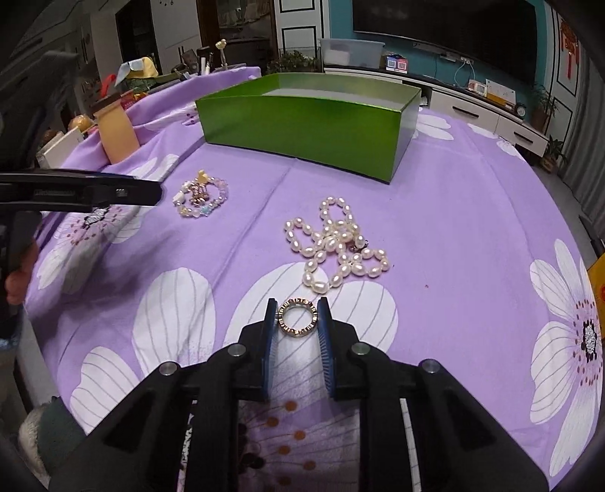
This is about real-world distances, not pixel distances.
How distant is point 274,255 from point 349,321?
68 millimetres

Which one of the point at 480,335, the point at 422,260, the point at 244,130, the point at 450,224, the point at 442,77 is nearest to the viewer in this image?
the point at 480,335

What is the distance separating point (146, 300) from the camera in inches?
5.53

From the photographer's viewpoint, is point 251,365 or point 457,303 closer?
point 251,365

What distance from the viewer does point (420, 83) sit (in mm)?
1214

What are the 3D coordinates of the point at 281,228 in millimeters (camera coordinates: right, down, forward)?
(-14, -14, 179)

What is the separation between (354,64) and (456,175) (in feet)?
5.547

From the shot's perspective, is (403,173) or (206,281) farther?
(403,173)

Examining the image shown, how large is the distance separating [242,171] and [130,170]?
22.3 cm

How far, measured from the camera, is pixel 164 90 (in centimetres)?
32.6

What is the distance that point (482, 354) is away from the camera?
0.326 feet

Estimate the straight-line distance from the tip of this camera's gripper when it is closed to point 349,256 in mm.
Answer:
50

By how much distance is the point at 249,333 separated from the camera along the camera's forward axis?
8.9 cm

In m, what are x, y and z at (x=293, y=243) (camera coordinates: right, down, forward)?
(-0.004, -0.002, 0.164)

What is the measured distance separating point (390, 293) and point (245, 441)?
0.394ft

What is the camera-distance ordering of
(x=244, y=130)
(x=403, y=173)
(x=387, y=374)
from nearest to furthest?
(x=387, y=374)
(x=403, y=173)
(x=244, y=130)

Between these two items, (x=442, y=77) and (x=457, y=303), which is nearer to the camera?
(x=457, y=303)

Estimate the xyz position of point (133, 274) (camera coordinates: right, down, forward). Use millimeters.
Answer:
(-138, 23, 157)

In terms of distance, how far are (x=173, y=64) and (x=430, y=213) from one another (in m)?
3.271

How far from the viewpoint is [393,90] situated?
28.7cm

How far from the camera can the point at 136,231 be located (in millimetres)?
190

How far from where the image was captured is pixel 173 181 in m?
0.244

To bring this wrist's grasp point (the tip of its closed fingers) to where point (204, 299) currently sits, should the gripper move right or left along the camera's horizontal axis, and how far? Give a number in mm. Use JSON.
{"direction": "left", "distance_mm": 63}

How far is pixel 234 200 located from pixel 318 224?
8.3 cm

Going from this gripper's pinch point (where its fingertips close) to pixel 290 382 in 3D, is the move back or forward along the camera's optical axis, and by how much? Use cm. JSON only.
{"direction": "back", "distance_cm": 2.4}

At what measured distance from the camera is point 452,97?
1.171 metres

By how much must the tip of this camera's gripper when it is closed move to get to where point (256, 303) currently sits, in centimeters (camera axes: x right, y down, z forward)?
(-2.7, -0.2, 0.9)
